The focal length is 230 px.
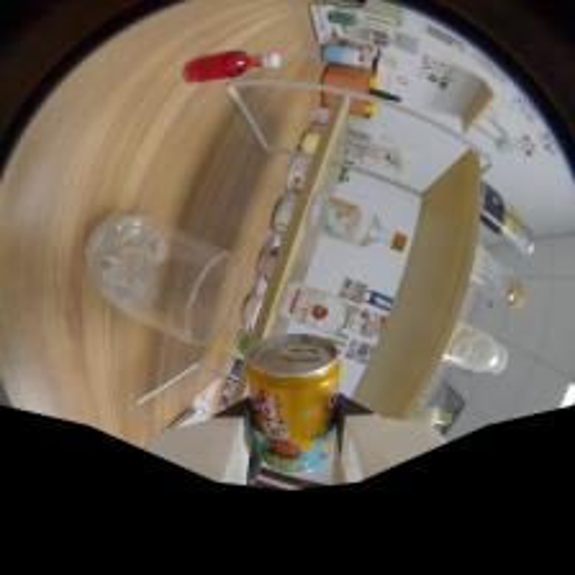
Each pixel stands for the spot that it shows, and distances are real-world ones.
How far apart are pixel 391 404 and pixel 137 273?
0.269m

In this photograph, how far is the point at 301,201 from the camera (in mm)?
184

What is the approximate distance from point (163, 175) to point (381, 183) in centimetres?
203.2

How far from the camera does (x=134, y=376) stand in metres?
0.244

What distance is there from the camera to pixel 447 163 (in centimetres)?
96.6

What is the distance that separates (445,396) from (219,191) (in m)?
2.537

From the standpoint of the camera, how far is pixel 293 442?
0.098 m

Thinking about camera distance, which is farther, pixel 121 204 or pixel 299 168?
pixel 299 168

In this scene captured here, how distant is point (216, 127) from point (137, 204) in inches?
6.01

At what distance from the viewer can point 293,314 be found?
20.9 centimetres

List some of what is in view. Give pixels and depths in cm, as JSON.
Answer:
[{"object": "ice-filled plastic cup", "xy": [160, 275], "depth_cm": 10.8}, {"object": "orange juice can", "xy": [293, 401], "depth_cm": 9.1}, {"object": "bench", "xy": [142, 142], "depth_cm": 14.0}]

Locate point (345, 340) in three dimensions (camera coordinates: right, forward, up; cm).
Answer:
(53.6, 201.0, -47.6)

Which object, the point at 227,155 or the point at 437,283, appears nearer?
the point at 437,283

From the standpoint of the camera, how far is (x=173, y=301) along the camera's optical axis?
107mm

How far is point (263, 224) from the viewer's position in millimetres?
552

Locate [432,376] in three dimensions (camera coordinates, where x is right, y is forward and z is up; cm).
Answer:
(13.9, 17.0, -8.3)

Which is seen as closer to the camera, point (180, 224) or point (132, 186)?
point (132, 186)

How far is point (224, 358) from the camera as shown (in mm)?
622
